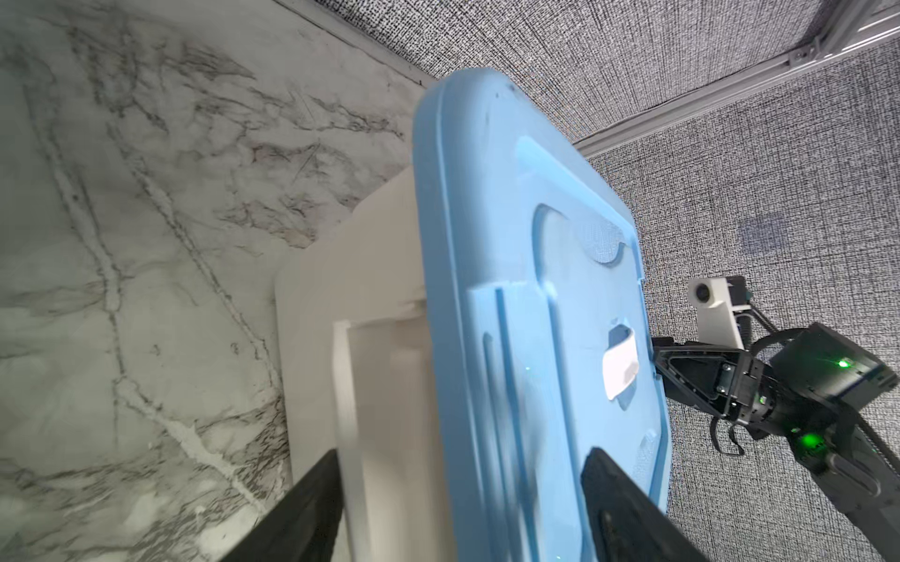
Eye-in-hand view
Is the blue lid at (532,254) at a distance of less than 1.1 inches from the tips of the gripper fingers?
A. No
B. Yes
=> A
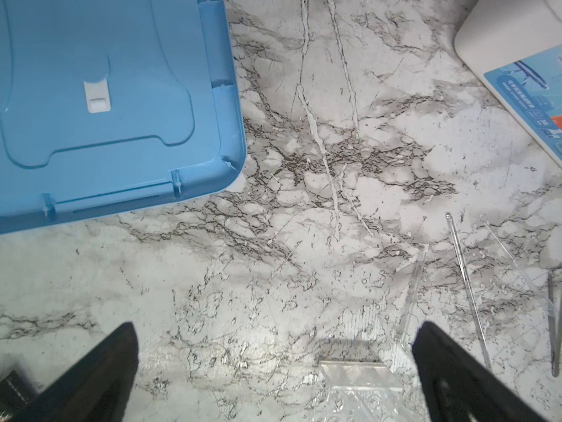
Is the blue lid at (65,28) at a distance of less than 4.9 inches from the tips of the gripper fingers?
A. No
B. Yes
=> A
